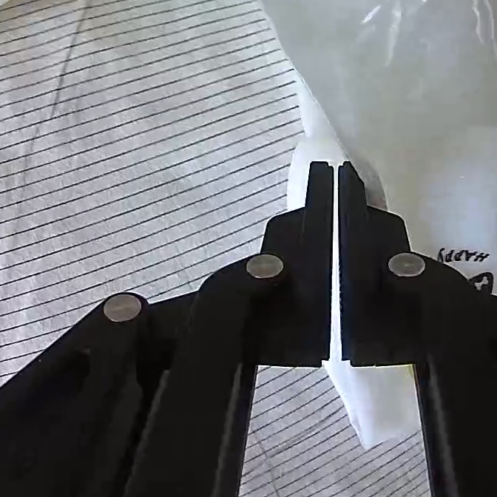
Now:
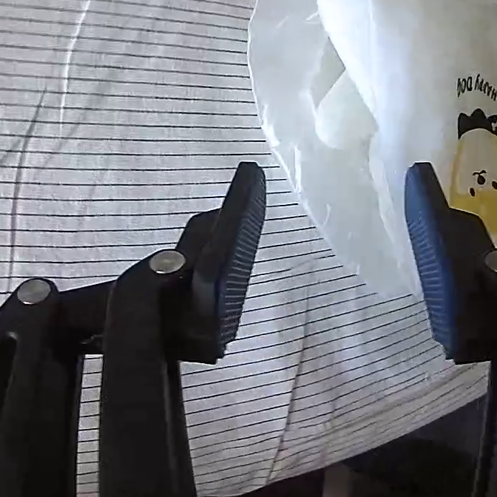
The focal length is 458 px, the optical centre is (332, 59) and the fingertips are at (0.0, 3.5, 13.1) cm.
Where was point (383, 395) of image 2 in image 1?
out of view
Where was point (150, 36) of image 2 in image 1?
[8, 305]
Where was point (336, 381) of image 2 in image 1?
out of view
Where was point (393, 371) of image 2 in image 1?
out of view
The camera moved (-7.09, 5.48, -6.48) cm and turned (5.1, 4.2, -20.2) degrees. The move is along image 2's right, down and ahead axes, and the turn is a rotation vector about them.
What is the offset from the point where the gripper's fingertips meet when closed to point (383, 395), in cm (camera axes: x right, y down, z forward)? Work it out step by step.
Same point in image 1: out of view, so can't triangulate
Depth ≈ 15.4 cm
Right of the camera ≈ 2.1 cm
Down from the camera ≈ 14.2 cm
Offset = (right, down, depth) − fingertips = (2.1, 14.2, 15.4) − (0.0, 3.5, 13.1) = (2.1, 10.7, 2.3) cm
Between the fingers? no
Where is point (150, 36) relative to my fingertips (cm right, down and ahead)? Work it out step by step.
Same point in image 1: (8, 305)
Lens distortion: too large to triangulate
Depth ≈ 15.6 cm
Right of the camera ≈ -6.6 cm
Down from the camera ≈ -0.8 cm
Offset = (right, down, depth) − fingertips = (-6.6, -0.8, 15.6) − (0.0, 3.5, 13.1) = (-6.6, -4.3, 2.5) cm
Between the fingers? no
